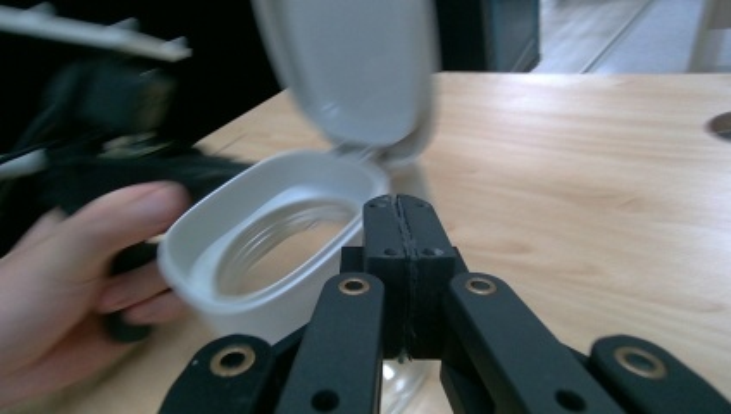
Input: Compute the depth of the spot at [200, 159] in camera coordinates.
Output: Approx. 200 millimeters
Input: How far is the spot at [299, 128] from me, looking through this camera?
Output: Approx. 462 millimeters
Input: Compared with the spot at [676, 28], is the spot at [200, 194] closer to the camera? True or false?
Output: True
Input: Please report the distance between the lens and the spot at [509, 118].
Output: Approx. 341 millimeters
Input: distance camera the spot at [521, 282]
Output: Approx. 202 millimeters
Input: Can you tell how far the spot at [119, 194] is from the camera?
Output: Approx. 162 millimeters
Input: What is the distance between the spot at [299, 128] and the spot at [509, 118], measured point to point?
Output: Approx. 245 millimeters
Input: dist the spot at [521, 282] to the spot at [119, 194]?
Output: Approx. 201 millimeters
